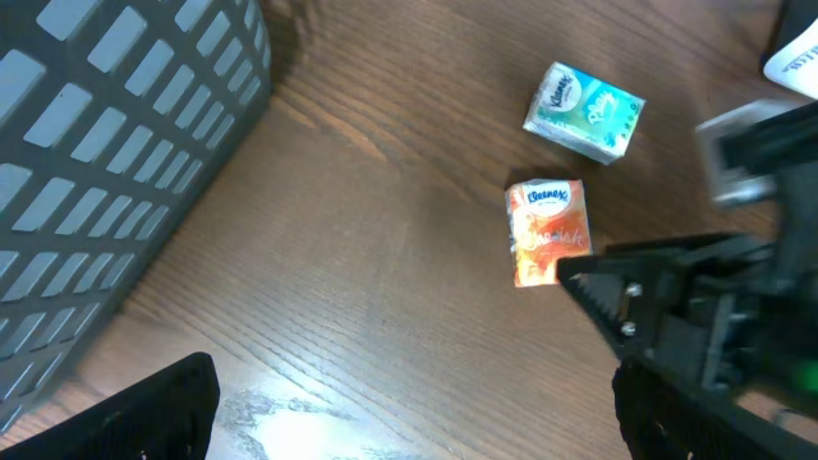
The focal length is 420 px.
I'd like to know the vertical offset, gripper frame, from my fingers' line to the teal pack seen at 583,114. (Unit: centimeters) 1.5 cm up
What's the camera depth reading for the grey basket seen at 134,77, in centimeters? 17.7 cm
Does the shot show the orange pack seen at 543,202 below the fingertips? No
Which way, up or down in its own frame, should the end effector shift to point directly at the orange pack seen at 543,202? Down
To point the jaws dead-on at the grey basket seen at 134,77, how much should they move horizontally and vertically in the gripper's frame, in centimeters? 11.9 cm to the left, 5.4 cm up
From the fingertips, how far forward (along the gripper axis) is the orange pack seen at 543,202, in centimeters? 20.6 cm
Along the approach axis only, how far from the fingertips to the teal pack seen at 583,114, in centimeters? 24.2 cm
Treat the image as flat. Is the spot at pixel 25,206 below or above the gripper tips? Above
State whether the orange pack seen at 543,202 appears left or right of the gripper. Right
